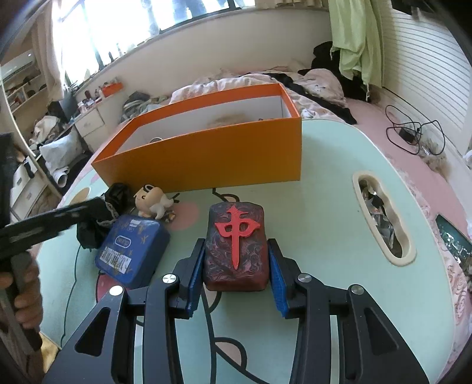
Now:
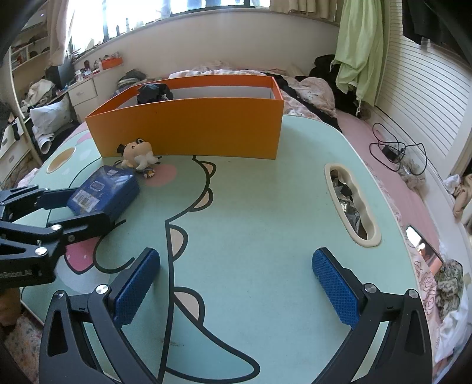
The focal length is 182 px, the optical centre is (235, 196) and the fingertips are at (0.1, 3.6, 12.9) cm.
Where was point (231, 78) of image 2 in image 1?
[237, 92]
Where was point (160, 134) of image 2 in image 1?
[173, 171]
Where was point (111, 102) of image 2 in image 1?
[113, 143]
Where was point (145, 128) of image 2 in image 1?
[155, 166]
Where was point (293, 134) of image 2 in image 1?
[313, 143]
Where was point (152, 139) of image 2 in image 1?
[165, 178]
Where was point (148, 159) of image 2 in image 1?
[164, 203]
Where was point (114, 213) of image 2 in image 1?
[150, 269]
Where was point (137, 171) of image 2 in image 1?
[158, 219]
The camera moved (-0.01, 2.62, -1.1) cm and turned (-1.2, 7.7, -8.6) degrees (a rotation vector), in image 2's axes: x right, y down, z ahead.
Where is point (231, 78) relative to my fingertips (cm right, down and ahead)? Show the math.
Same point in image 1: (237, 92)
Lens distortion: too large to triangulate
Estimated depth ~ 21.8 cm
Right of the camera ~ -0.7 cm
Down from the camera ~ -16.8 cm
Offset = (right, down, depth) - fingertips = (-0.7, -16.8, 21.8) - (0.1, 3.6, 12.9) = (-0.8, -20.4, 8.9) cm
Is that point where the fingertips would close? no
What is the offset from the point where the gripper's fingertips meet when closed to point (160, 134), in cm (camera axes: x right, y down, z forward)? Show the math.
Same point in image 1: (173, 171)
Lens distortion: too large to triangulate
Estimated depth ~ 16.6 cm
Right of the camera ~ -7.6 cm
Down from the camera ~ -6.3 cm
Offset = (right, down, depth) - fingertips = (-7.6, -6.3, 16.6) - (0.1, 3.6, 12.9) = (-7.7, -9.9, 3.7) cm
Is that point where the fingertips would close? no
